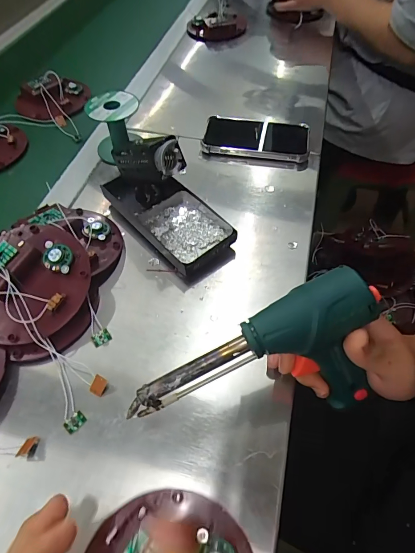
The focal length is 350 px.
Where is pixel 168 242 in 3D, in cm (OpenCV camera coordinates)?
(-4.3, -3.8, 39.0)

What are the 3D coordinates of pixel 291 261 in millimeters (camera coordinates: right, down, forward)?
(93, -17, 387)

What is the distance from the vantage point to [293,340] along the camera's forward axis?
228 millimetres

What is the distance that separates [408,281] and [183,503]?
654 millimetres

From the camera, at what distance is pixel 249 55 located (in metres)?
0.798

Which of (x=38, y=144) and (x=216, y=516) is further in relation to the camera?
(x=38, y=144)

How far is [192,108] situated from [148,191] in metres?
0.674

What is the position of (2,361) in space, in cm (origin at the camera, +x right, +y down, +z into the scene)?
(-18.5, 7.7, 31.6)

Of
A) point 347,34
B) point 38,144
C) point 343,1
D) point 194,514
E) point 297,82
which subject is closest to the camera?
point 194,514

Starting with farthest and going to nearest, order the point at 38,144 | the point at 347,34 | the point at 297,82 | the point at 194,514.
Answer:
1. the point at 297,82
2. the point at 347,34
3. the point at 38,144
4. the point at 194,514

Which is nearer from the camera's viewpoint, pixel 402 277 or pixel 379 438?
pixel 379 438

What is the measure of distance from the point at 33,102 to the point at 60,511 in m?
0.602

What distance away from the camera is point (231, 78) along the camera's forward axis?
87.6 cm

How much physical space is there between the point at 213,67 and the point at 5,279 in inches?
28.81

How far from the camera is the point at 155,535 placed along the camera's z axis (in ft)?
0.769

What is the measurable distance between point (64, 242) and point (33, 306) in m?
0.075

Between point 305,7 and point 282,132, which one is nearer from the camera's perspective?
point 282,132

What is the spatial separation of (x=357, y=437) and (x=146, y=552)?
277mm

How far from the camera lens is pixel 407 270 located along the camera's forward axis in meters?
0.721

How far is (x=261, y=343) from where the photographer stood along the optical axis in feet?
0.753

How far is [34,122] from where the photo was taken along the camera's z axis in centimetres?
54.0

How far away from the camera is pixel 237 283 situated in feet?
1.226

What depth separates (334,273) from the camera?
242mm
